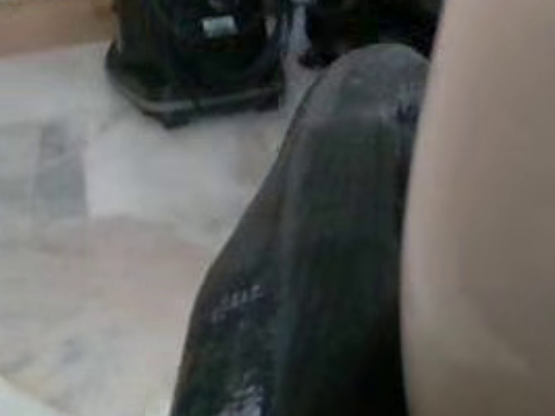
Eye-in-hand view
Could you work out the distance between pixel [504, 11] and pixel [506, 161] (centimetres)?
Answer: 1.3cm
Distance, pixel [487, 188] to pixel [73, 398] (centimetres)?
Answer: 102.3cm
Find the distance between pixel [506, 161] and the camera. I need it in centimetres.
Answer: 7.2cm
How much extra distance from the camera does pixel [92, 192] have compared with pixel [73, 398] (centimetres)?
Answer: 29.6cm
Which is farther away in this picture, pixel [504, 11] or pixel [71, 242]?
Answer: pixel [71, 242]
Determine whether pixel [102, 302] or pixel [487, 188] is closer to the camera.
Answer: pixel [487, 188]
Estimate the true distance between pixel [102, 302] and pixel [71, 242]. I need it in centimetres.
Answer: 13.4cm
